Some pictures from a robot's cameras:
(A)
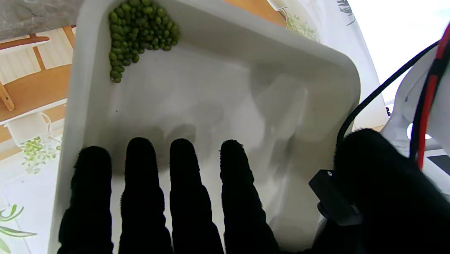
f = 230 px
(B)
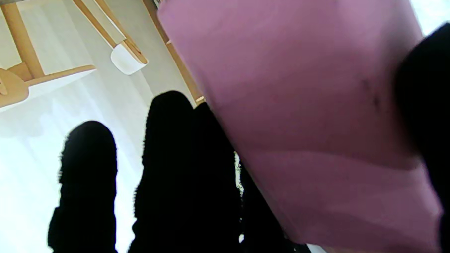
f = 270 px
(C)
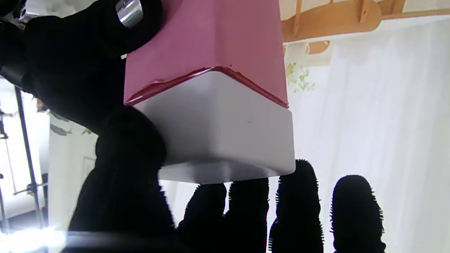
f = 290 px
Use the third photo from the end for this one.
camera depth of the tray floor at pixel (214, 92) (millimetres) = 181
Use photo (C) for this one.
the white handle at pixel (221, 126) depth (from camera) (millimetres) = 100
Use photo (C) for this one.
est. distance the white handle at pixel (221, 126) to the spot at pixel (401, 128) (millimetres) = 372
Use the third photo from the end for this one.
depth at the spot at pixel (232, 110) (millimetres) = 192
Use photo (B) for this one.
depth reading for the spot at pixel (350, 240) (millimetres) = 90
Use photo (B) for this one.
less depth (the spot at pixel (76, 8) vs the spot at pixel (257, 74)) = spot at pixel (257, 74)
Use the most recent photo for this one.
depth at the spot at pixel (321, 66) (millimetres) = 486
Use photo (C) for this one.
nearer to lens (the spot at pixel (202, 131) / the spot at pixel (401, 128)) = spot at pixel (202, 131)
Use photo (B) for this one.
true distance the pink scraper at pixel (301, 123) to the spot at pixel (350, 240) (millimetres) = 45
